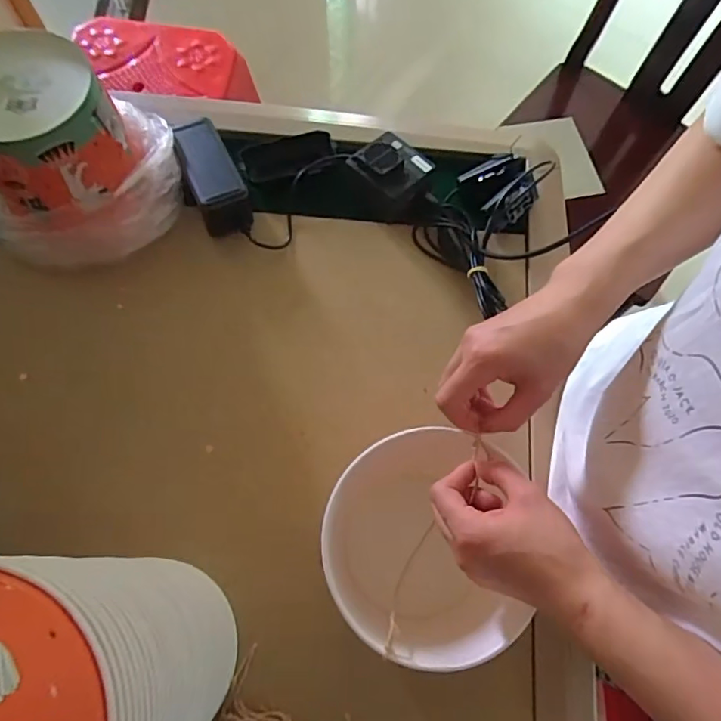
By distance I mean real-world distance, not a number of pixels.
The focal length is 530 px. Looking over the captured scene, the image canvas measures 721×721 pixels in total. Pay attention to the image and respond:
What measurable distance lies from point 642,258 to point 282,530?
382mm

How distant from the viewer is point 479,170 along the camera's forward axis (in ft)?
2.031

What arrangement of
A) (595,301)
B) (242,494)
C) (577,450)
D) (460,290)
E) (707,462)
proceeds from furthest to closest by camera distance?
(460,290) > (242,494) > (577,450) > (595,301) > (707,462)

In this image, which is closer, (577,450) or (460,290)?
(577,450)

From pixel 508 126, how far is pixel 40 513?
103.0cm

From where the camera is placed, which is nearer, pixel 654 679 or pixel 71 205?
pixel 654 679

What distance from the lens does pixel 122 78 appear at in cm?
92.3

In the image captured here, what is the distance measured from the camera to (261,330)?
0.579 meters

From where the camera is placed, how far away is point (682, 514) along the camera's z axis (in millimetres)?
287

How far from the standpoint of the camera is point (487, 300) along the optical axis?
555 millimetres

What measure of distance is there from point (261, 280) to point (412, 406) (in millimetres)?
216

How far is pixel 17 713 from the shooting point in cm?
17.0

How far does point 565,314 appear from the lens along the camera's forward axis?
34.5cm

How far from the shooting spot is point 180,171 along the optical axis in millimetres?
597

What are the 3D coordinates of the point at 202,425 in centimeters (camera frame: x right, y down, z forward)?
(-16.1, 6.7, 53.2)

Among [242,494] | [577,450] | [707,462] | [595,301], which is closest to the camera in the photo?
[707,462]

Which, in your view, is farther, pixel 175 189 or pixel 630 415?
pixel 175 189

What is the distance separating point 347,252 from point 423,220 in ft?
0.313

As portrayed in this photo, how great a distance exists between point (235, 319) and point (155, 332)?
0.085 metres

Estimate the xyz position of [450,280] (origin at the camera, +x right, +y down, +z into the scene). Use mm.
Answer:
(100, -88, 591)

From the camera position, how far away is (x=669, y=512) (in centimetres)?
29.8

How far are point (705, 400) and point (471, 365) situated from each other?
0.132 m

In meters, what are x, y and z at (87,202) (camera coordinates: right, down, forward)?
(-0.268, -0.155, 0.525)
